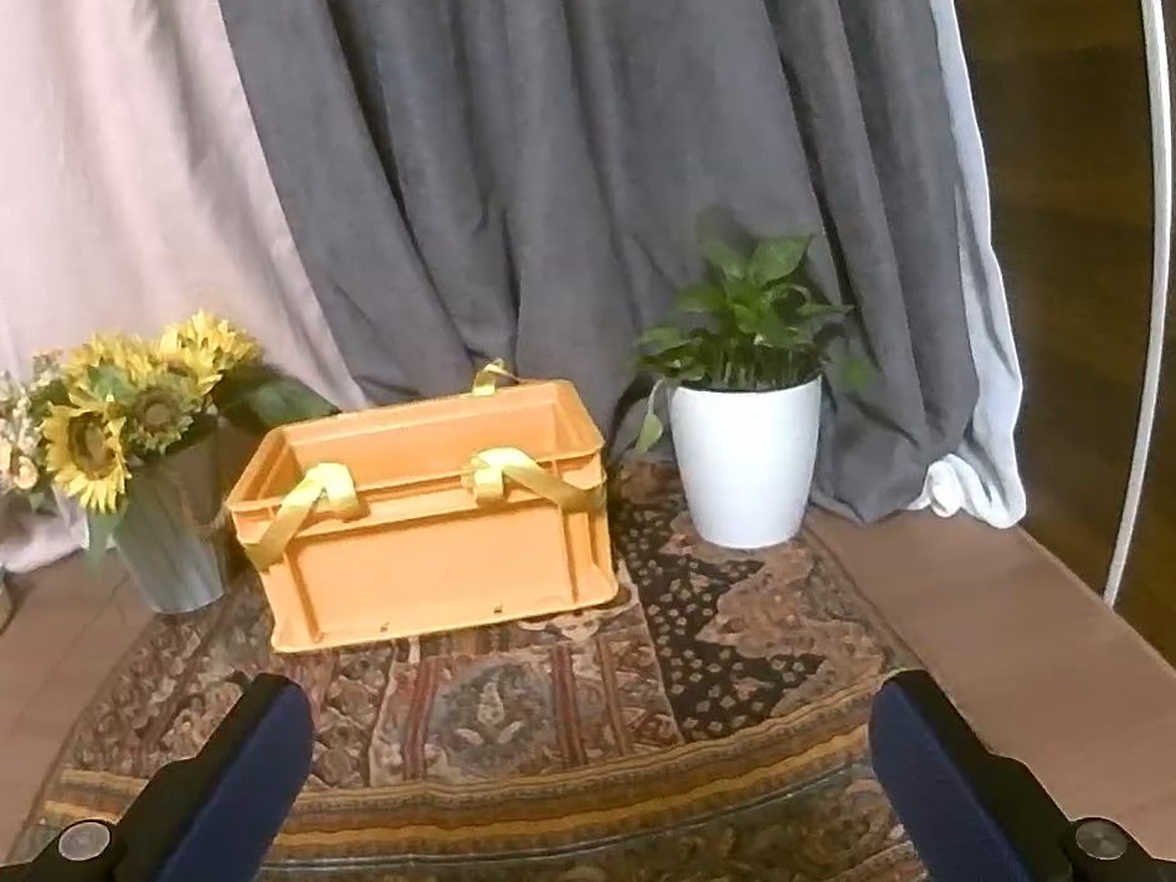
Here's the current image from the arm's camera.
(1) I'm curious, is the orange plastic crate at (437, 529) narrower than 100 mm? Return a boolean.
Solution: False
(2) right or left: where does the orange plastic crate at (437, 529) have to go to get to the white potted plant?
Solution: Right.
